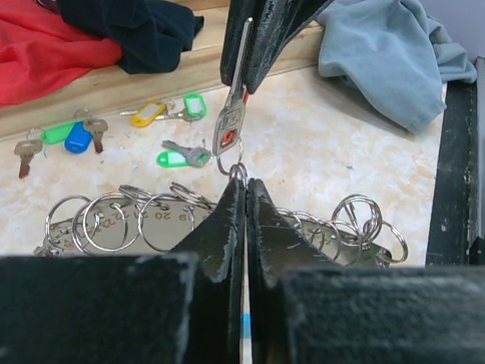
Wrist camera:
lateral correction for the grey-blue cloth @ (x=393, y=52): right
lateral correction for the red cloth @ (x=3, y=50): left
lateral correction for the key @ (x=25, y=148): left
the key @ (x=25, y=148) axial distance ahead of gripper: 155 mm
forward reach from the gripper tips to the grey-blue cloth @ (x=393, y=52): 312 mm
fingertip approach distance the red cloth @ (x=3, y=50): 216 mm
